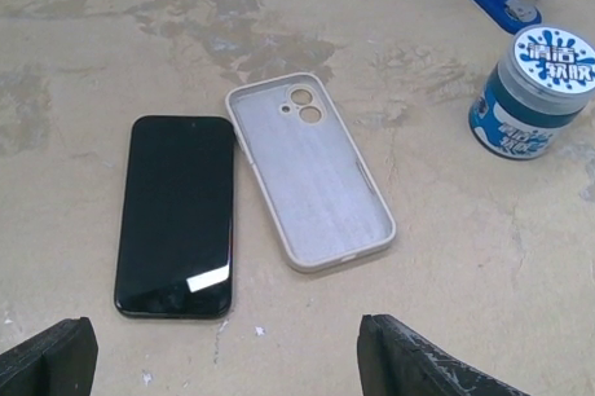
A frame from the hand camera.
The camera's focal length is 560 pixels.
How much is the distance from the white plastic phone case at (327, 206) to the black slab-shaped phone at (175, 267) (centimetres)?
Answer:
approximately 11.0 cm
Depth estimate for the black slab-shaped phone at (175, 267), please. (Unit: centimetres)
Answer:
approximately 34.2 cm
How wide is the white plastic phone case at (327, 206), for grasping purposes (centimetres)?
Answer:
approximately 7.5 cm
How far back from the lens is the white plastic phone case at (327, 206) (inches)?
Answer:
approximately 14.7 in
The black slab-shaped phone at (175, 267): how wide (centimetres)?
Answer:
approximately 7.0 cm
